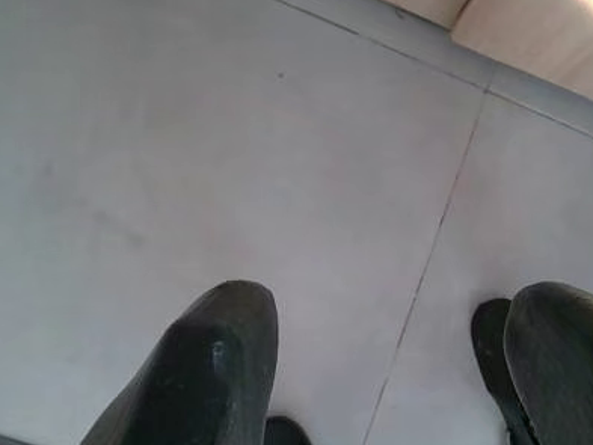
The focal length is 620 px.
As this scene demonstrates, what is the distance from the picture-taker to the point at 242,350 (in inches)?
2.90

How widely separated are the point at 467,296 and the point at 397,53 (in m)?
0.28

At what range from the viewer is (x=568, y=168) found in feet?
2.23

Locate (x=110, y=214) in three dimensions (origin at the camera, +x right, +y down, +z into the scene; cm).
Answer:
(-18.9, -0.7, 64.8)

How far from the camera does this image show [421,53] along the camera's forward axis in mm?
683

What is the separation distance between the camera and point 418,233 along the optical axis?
0.66m

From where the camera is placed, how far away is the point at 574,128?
2.246ft

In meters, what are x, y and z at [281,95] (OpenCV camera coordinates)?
(-0.015, -0.136, 0.672)

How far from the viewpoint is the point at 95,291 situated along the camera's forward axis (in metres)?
0.64

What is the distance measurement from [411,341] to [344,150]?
21.9 cm

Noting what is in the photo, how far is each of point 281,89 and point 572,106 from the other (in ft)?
1.10

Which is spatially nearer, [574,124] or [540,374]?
[540,374]

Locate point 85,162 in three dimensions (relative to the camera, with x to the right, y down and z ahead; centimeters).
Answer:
(-21.6, -6.2, 65.3)

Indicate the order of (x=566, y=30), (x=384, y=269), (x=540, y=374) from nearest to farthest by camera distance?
(x=540, y=374), (x=566, y=30), (x=384, y=269)

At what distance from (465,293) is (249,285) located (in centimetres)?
59.6

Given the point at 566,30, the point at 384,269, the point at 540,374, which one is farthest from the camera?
the point at 384,269

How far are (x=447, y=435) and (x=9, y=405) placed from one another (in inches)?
17.40

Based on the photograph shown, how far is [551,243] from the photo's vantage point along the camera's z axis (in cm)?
66.9

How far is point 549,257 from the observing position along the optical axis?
0.67 meters

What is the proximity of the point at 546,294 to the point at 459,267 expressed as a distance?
588 millimetres

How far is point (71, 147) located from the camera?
0.65m

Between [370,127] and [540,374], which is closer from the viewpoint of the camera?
[540,374]
